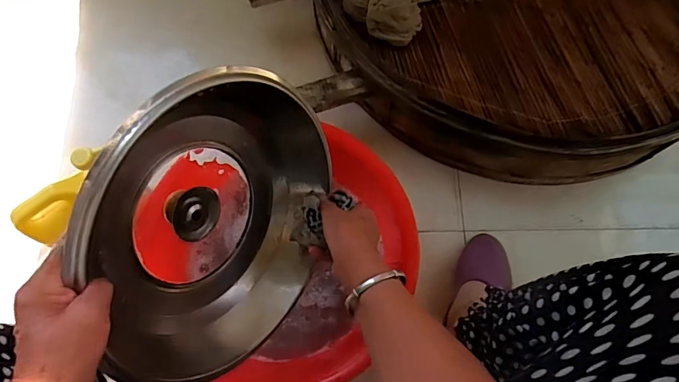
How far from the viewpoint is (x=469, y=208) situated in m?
0.75

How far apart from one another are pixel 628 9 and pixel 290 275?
0.67m

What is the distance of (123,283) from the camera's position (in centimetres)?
41.7

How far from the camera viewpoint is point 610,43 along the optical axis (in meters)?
0.69

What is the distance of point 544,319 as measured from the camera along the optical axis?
0.39 metres

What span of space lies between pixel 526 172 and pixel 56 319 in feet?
2.20

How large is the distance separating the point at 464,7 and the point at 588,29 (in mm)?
193

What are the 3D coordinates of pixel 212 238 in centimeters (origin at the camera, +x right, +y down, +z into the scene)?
(-21.0, 7.9, 70.5)

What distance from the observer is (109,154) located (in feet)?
1.05

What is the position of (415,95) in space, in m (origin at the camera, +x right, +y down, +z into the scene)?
(0.115, -0.146, 0.664)

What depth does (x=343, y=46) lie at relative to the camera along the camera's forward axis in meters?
0.70

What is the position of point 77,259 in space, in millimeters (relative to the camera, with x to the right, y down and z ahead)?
(-196, 52, 316)

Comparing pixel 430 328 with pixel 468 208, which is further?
pixel 468 208

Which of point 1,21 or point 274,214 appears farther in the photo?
point 1,21

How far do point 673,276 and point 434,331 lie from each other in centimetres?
16.3

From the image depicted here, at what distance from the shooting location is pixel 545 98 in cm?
67.3

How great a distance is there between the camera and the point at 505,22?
2.303 ft

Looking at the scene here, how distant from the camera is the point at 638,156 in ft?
2.31

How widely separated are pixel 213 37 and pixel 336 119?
299 mm

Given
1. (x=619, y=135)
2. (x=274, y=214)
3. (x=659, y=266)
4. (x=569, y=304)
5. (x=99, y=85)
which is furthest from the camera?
(x=99, y=85)

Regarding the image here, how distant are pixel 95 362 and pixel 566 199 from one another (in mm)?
734

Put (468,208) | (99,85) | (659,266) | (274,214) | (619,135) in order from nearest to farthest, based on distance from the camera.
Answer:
(659,266)
(274,214)
(619,135)
(468,208)
(99,85)
